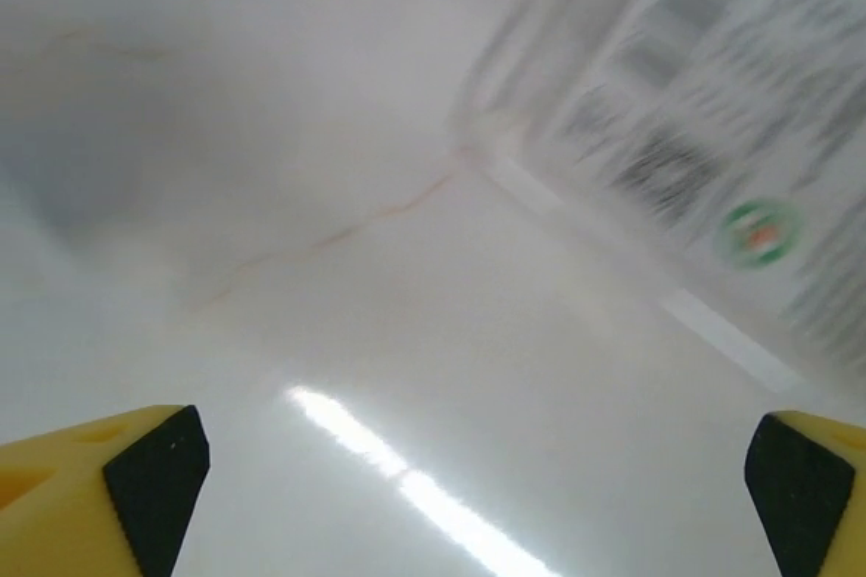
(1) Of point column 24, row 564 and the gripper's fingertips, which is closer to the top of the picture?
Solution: The gripper's fingertips.
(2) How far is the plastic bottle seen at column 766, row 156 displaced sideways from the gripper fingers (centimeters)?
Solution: 7.9 cm to the right.
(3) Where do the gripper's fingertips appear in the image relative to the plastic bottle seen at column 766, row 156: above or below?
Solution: Below.
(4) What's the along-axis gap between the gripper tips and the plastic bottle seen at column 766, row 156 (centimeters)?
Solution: Around 8.0 cm.
